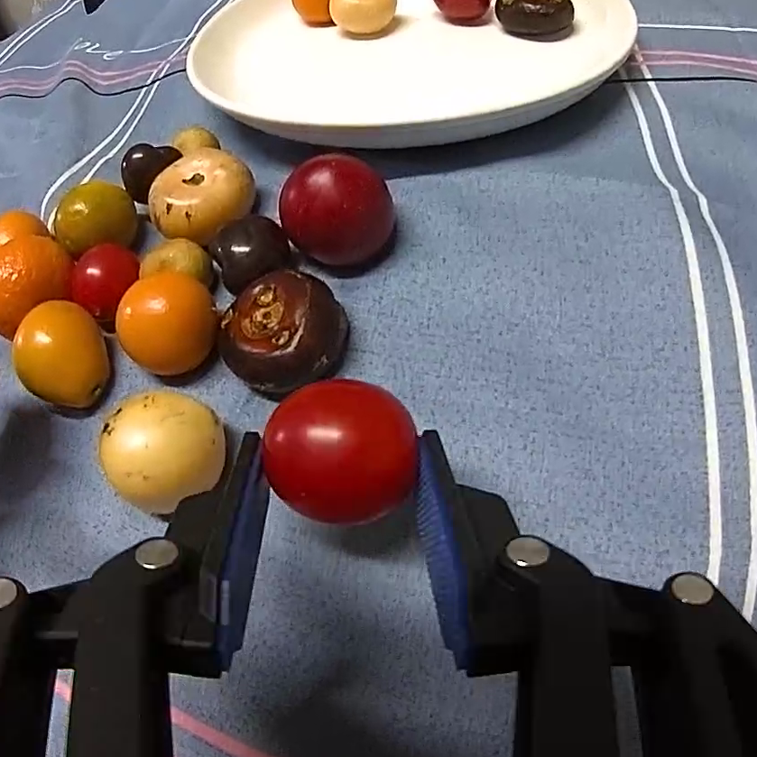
Tracing a straight line with your finger from the dozen loose mixed fruits toward the glossy red round fruit at (341, 450), do you move right or left?
=> right
If the picture were mirrored horizontally, on which side of the glossy red round fruit at (341, 450) would the dozen loose mixed fruits show up, left or right?
=> right
Does the glossy red round fruit at (341, 450) fail to be nearer the lens than the dozen loose mixed fruits?
=> no
In a coordinate system for this image where y increases upward, would the glossy red round fruit at (341, 450) get a higher y value than the dozen loose mixed fruits?
=> no
If the true camera distance of the dozen loose mixed fruits were mistakenly recorded as the distance of the glossy red round fruit at (341, 450), would the recorded value for the glossy red round fruit at (341, 450) be too high or too low?
=> too high
